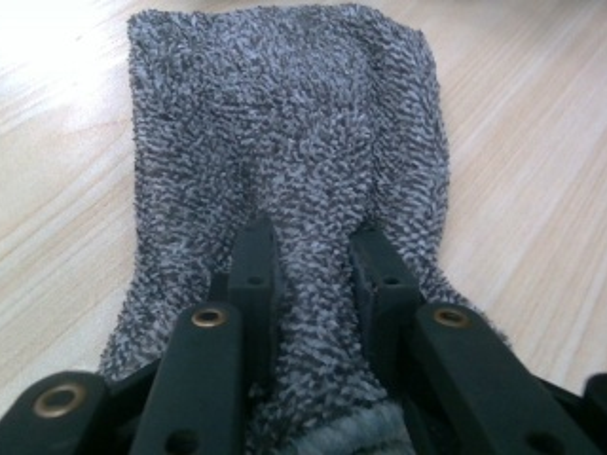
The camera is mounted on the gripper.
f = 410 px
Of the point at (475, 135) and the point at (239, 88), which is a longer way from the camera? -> the point at (475, 135)
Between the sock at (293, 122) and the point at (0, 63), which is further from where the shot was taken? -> the point at (0, 63)
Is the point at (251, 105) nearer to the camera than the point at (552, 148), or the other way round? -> the point at (251, 105)
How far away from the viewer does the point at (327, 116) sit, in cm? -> about 12.0cm
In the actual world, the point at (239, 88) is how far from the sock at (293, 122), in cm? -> about 2.3cm
